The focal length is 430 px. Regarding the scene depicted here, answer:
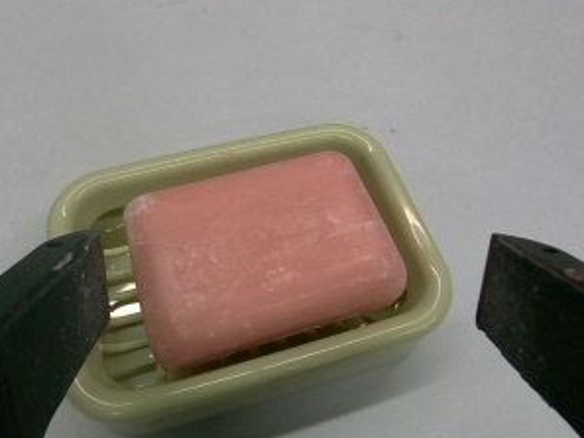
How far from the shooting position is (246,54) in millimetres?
226

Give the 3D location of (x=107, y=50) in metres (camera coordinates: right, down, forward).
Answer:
(-0.098, -0.090, 0.218)

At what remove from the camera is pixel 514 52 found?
24.7 centimetres

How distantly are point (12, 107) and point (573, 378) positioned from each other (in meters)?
0.231

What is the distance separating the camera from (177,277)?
115 mm

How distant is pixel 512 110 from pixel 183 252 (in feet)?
0.611

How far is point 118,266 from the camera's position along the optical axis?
145 millimetres

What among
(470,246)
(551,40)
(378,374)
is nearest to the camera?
(378,374)

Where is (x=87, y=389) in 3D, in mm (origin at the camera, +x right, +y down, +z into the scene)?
(-56, 47, 111)

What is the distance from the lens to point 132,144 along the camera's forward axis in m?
0.190

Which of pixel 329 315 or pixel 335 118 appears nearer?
pixel 329 315

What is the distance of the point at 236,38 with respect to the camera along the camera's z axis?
23.2 cm

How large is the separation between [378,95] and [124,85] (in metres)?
0.127

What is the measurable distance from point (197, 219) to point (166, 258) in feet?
0.049

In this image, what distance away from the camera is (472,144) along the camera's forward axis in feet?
0.692

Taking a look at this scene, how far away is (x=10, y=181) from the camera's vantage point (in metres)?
0.174

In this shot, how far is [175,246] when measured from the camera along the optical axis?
0.391 ft

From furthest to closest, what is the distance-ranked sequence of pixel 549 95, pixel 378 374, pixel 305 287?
pixel 549 95 → pixel 378 374 → pixel 305 287

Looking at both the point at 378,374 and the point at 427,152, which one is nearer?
the point at 378,374

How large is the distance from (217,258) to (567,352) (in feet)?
0.266

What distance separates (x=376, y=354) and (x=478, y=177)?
10.6 centimetres

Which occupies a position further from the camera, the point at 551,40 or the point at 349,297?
the point at 551,40

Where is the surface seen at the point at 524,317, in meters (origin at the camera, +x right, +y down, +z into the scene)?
(0.042, 0.018, 0.082)
